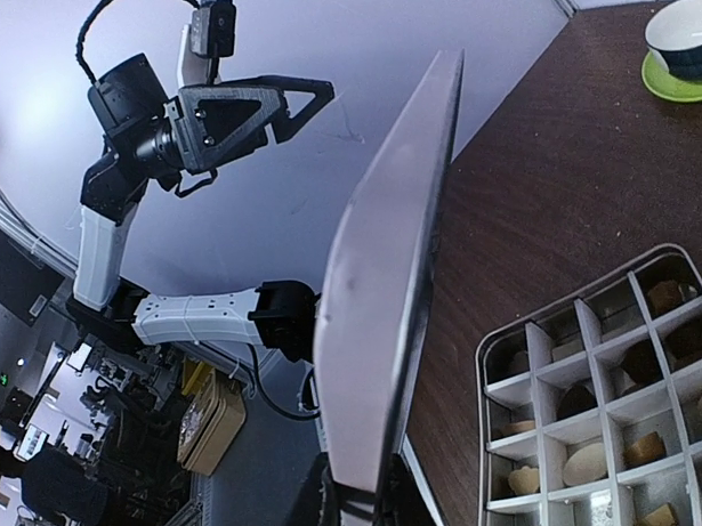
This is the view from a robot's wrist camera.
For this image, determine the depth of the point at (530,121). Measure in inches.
19.8 in
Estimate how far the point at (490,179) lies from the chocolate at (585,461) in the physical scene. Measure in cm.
40.3 cm
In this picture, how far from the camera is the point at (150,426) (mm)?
2370 mm
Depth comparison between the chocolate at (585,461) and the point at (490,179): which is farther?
the point at (490,179)
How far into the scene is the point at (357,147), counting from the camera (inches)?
25.5 in
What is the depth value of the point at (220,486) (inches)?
24.4 in
